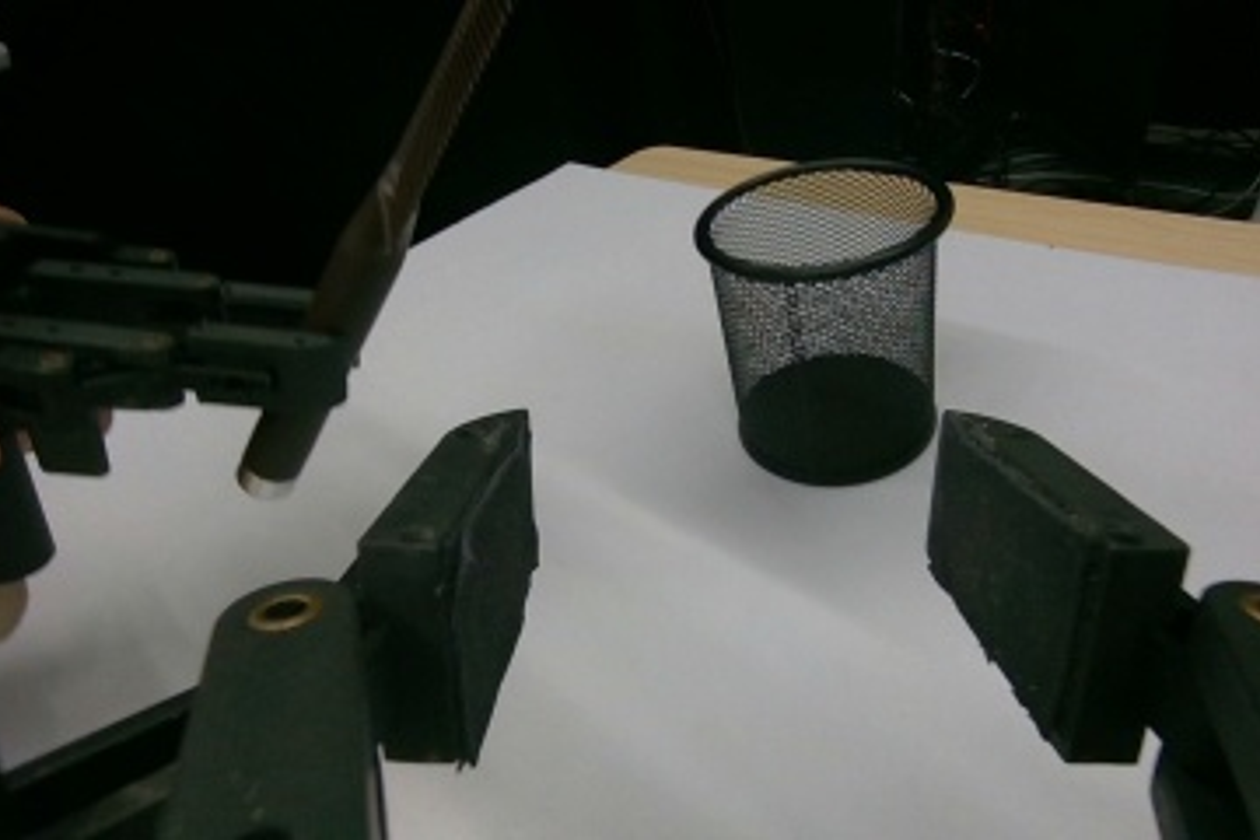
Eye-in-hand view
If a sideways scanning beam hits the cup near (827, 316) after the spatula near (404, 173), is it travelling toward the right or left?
right
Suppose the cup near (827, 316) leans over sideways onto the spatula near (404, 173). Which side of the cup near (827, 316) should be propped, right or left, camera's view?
left
